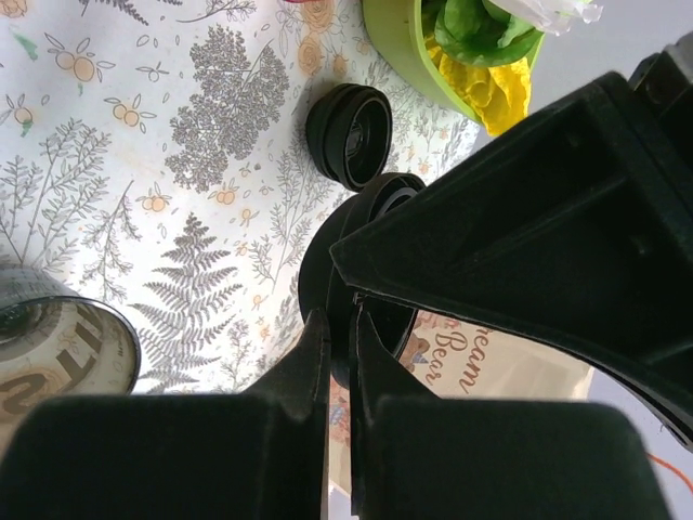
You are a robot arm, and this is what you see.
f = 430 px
Q: Distance from camera to pixel 88,411: does it exceed 6.8 cm? Answer yes or no.
A: No.
Q: Depth to pixel 193,129, please.
A: 30.9 cm.
Q: Tell me which of pixel 242,291 and pixel 301,391 sits nearer to the lens.
A: Pixel 301,391.
